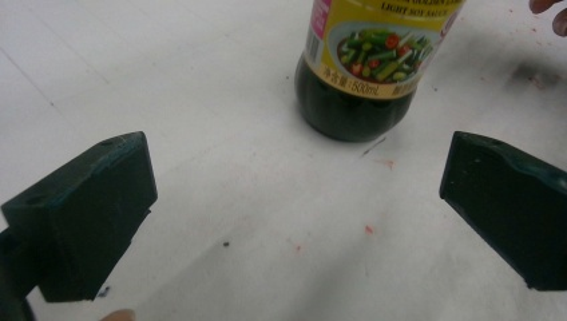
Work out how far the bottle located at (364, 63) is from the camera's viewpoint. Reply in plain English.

The z-distance from the camera to the bottle located at (364, 63) is 12 centimeters.

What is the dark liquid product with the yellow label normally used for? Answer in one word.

Seasoning

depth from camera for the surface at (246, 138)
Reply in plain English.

From the lens, the surface at (246, 138) is about 16 centimeters away.

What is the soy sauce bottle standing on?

The soy sauce bottle is standing on a pale, marked surface.

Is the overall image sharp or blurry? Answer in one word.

Blurry

